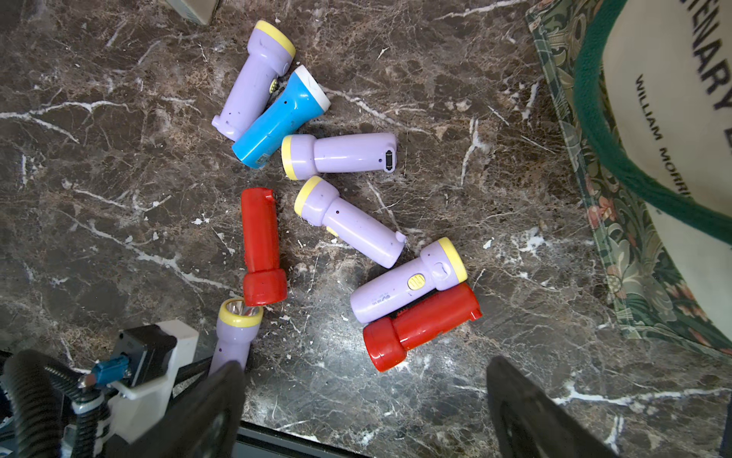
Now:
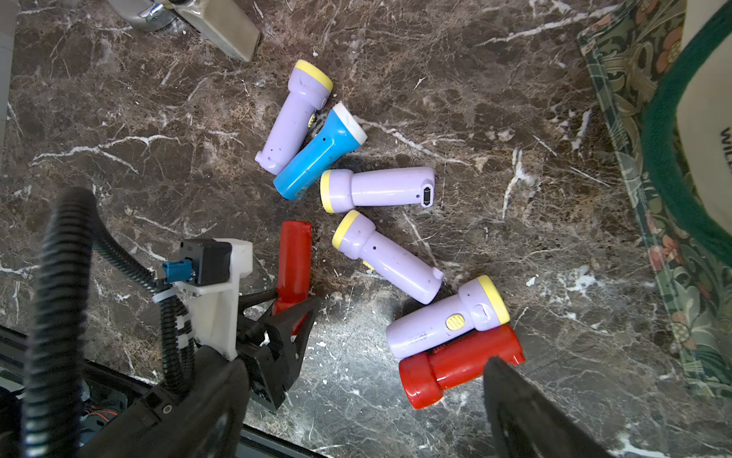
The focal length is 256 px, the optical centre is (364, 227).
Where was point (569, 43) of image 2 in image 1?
[518, 21]
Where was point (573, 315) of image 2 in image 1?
[525, 274]
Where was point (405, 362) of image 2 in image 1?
[369, 326]
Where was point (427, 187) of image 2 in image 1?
[389, 150]
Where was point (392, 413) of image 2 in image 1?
[358, 383]
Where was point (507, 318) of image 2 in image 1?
[465, 277]
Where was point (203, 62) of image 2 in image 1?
[155, 24]
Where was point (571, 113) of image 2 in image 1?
[521, 86]
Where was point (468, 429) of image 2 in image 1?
[432, 391]
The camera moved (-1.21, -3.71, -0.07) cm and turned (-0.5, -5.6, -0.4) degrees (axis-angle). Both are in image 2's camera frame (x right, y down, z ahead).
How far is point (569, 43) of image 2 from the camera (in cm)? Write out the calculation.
Match in image 1: (518, 21)
Lens distortion: small, but non-square pixels can throw off triangulation
Depth ≈ 26.2 cm
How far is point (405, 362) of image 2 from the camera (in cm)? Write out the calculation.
Match in image 1: (369, 326)
Lens distortion: small, but non-square pixels can throw off triangulation
Depth ≈ 26.7 cm
